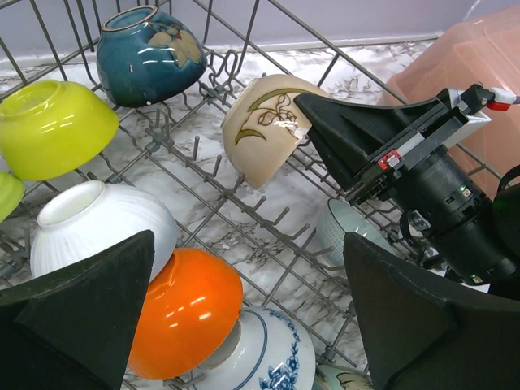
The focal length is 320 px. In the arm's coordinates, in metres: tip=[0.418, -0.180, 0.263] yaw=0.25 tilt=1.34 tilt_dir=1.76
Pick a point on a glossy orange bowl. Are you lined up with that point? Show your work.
Glossy orange bowl: pixel (191, 312)
Where the gripper would land if it went straight down: (213, 288)
Gap right in the image ≈ -0.016 m
Gap up in the image ≈ -0.020 m
Image right, in the arm's axes = (cos(yaw), sin(yaw)) = (cos(0.25), sin(0.25)) = (0.969, 0.247)
Image up, in the arm's axes = (-sin(yaw), cos(yaw)) = (-0.247, 0.969)
Move = gap right × image right + gap up × image up = -0.016 × (0.969, 0.247) + (-0.020) × (-0.247, 0.969) = (-0.011, -0.023) m
Goal = tip + move = (0.418, -0.180) + (-0.011, -0.023) = (0.407, -0.203) m
Length of the move = √((-0.011)² + (-0.023)²) = 0.025 m
Lined up (within 0.02 m)? 0.025 ≥ 0.02, so no
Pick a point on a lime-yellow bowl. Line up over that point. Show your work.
Lime-yellow bowl: pixel (5, 196)
Where the gripper would land if it went straight down: (213, 288)
Gap right in the image ≈ -0.177 m
Gap up in the image ≈ 0.070 m
Image right, in the arm's axes = (cos(yaw), sin(yaw)) = (cos(0.25), sin(0.25)) = (0.969, 0.247)
Image up, in the arm's axes = (-sin(yaw), cos(yaw)) = (-0.247, 0.969)
Move = gap right × image right + gap up × image up = -0.177 × (0.969, 0.247) + 0.070 × (-0.247, 0.969) = (-0.189, 0.024) m
Goal = tip + move = (0.418, -0.180) + (-0.189, 0.024) = (0.229, -0.156) m
Length of the move = √((-0.189)² + 0.024²) = 0.191 m
Already lined up (within 0.02 m)? 0.191 ≥ 0.02, so no
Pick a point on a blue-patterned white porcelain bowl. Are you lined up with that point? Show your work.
Blue-patterned white porcelain bowl: pixel (264, 357)
Where the gripper would land if it went straight down: (213, 288)
Gap right in the image ≈ 0.041 m
Gap up in the image ≈ -0.051 m
Image right, in the arm's axes = (cos(yaw), sin(yaw)) = (cos(0.25), sin(0.25)) = (0.969, 0.247)
Image up, in the arm's axes = (-sin(yaw), cos(yaw)) = (-0.247, 0.969)
Move = gap right × image right + gap up × image up = 0.041 × (0.969, 0.247) + (-0.051) × (-0.247, 0.969) = (0.052, -0.039) m
Goal = tip + move = (0.418, -0.180) + (0.052, -0.039) = (0.470, -0.219) m
Length of the move = √(0.052² + (-0.039)²) = 0.065 m
Lined up (within 0.02 m)? 0.065 ≥ 0.02, so no
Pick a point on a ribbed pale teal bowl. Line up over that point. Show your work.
Ribbed pale teal bowl: pixel (331, 230)
Where the gripper would land if it went straight down: (213, 288)
Gap right in the image ≈ 0.119 m
Gap up in the image ≈ 0.067 m
Image right, in the arm's axes = (cos(yaw), sin(yaw)) = (cos(0.25), sin(0.25)) = (0.969, 0.247)
Image up, in the arm's axes = (-sin(yaw), cos(yaw)) = (-0.247, 0.969)
Move = gap right × image right + gap up × image up = 0.119 × (0.969, 0.247) + 0.067 × (-0.247, 0.969) = (0.099, 0.094) m
Goal = tip + move = (0.418, -0.180) + (0.099, 0.094) = (0.517, -0.086) m
Length of the move = √(0.099² + 0.094²) = 0.137 m
Already lined up (within 0.02 m)? 0.137 ≥ 0.02, so no
